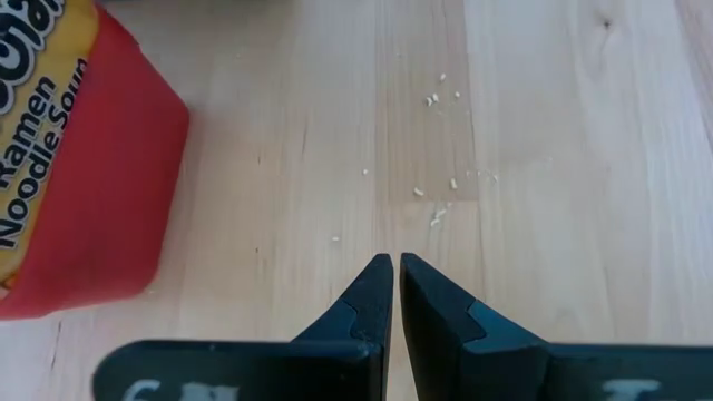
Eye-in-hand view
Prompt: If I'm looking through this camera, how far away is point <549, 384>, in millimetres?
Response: 36 mm from the camera.

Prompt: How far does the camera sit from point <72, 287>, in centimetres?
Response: 13.4 cm from the camera.

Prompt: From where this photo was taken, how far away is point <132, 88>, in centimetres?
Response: I'd say 15.4 cm.

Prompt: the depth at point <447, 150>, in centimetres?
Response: Roughly 17.0 cm.

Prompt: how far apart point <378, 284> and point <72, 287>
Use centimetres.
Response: Just about 12.4 cm.

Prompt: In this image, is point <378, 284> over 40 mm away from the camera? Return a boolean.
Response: true

